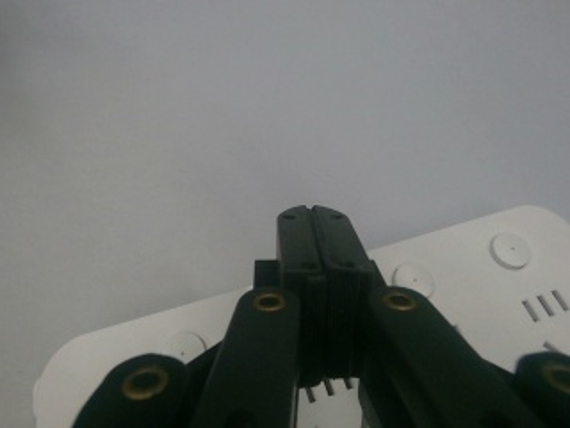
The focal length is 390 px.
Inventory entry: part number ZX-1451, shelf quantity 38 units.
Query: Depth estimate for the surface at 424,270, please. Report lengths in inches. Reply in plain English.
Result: Somewhere near 5.7 in.
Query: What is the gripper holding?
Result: The gripper doesn't appear to be holding anything.
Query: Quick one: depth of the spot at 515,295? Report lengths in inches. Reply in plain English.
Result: About 5.7 in from the camera.
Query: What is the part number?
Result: The part number is ZX-1451.
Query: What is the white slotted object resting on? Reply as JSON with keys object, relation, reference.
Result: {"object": "white slotted object", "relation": "on", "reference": "plain grey surface"}
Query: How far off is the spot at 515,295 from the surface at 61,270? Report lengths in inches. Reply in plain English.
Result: It comes to 7.3 in.
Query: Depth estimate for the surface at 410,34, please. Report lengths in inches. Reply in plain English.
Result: Looks like 10.6 in.
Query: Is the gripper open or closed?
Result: The gripper is closed.
